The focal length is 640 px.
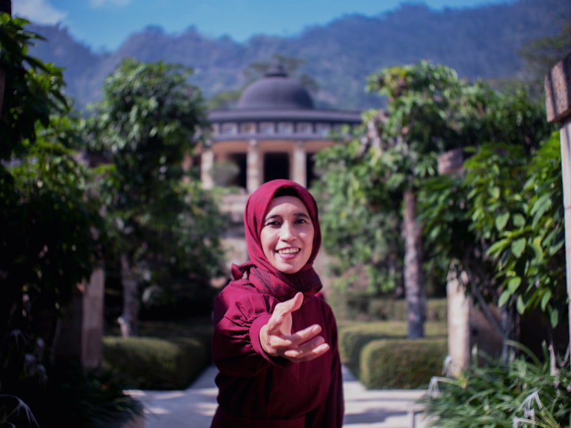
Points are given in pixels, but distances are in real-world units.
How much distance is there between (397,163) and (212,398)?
456cm

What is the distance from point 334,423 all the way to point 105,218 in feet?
20.1

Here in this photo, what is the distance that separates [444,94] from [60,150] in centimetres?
646

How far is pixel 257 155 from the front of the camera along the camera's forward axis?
3747 cm

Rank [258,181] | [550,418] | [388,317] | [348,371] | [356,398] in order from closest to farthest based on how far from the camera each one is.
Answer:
[550,418] < [356,398] < [348,371] < [388,317] < [258,181]

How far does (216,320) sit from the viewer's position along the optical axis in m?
2.61

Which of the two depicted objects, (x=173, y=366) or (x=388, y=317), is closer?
(x=173, y=366)

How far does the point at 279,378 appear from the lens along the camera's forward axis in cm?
260

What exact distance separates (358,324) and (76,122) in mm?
11616

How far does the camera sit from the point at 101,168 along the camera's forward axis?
675 centimetres

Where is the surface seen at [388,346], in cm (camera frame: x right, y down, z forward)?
(158, 205, 992)

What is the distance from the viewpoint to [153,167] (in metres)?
10.5

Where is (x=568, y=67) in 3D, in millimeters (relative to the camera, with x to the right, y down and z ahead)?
(1411, -733, 3207)

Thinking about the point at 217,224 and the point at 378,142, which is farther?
the point at 217,224

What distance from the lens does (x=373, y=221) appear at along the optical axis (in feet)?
51.3

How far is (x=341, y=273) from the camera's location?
67.5ft

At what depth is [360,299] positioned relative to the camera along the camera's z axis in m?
20.7

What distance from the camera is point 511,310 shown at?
6265mm

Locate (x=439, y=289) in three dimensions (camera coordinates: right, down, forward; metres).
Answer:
(4.76, 2.34, 19.88)

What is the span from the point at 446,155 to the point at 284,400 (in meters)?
5.96

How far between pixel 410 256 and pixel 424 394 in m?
5.06

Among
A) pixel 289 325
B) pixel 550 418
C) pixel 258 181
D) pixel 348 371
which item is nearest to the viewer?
pixel 289 325

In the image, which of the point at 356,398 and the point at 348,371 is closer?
the point at 356,398
